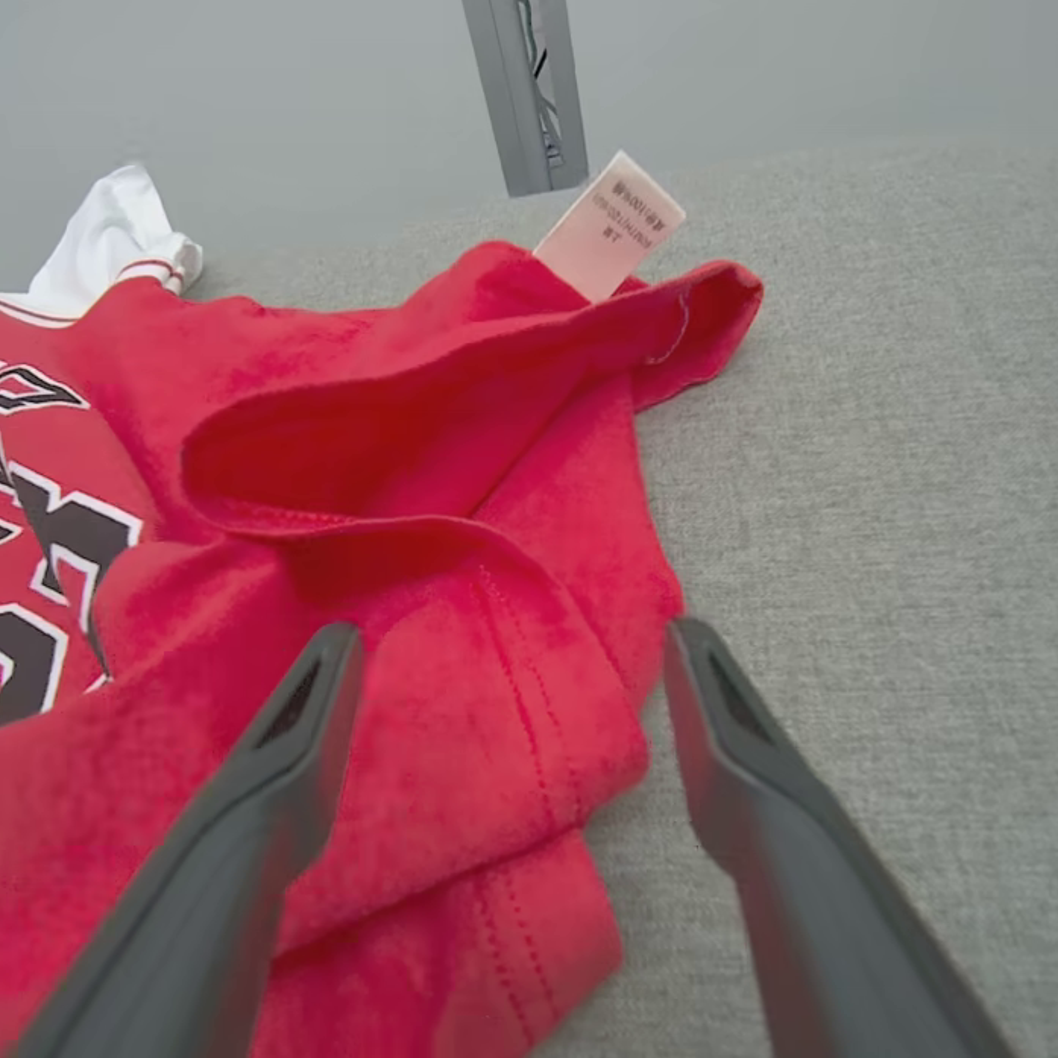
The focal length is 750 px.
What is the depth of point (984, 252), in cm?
21.6
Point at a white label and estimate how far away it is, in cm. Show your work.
Position in the image: (621, 219)
Endpoints: (566, 280), (655, 182)
Size in the image = √((655 − 566)² + (280 − 182)²) = 132 px
Actual size ≈ 3.0 cm
Distance = focal length × actual size ÷ size in the image = 750 × 3.0 ÷ 132 = 17.0 cm
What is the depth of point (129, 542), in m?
0.157
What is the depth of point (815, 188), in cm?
27.0
